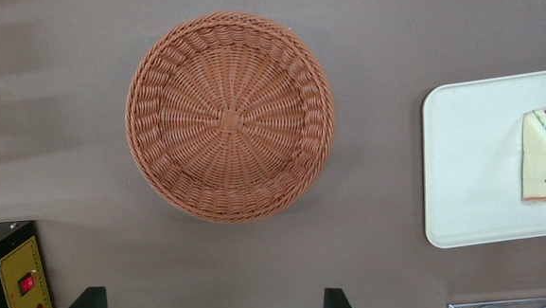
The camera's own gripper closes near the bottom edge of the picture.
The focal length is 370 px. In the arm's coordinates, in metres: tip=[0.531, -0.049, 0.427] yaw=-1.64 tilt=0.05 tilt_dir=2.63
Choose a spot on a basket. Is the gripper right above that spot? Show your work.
Basket: pixel (230, 116)
Where the gripper would land: (242, 152)
Gap right in the image ~ -0.017 m
Gap up in the image ~ 0.055 m
Image right, in the arm's axes = (cos(yaw), sin(yaw)) = (cos(-1.64), sin(-1.64)) = (-0.069, -0.998)
Image up, in the arm's axes = (-sin(yaw), cos(yaw)) = (0.998, -0.069)
Move = gap right * image right + gap up * image up = -0.017 * (-0.069, -0.998) + 0.055 * (0.998, -0.069) = (0.056, 0.013) m
Target = tip + move = (0.531, -0.049) + (0.056, 0.013) = (0.587, -0.036) m
Distance to move = sqrt(0.056**2 + 0.013**2) = 0.057 m
Lined up (within 0.02 m)? 0.057 >= 0.02, so no
